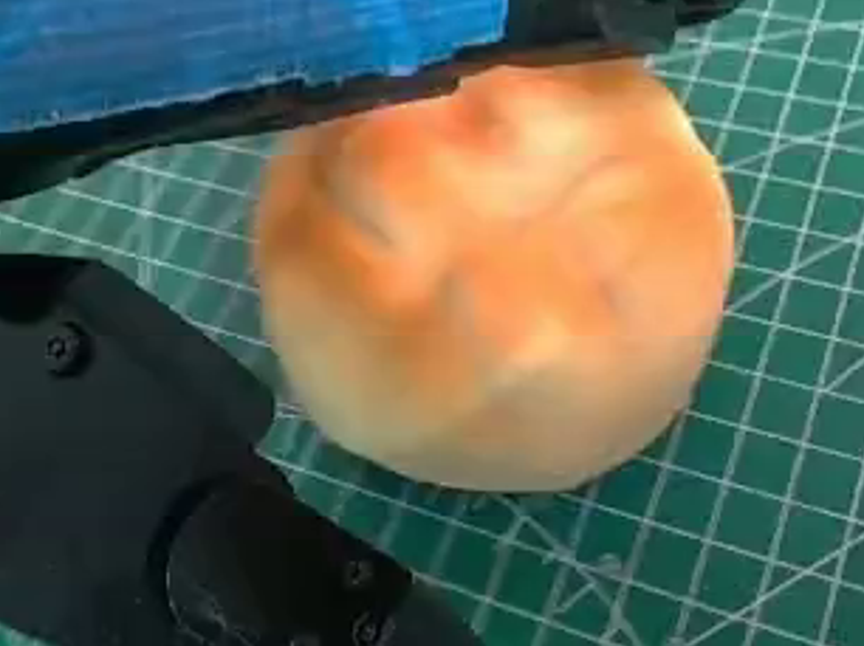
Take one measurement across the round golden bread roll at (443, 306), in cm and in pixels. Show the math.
Real size ≈ 7.1 cm
Edges: (281, 366), (729, 203)
Size in pixels = √((729 - 281)² + (366 - 203)²) = 477 px
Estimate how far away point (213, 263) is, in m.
0.22
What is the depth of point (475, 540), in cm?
17.7
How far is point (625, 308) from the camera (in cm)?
15.2
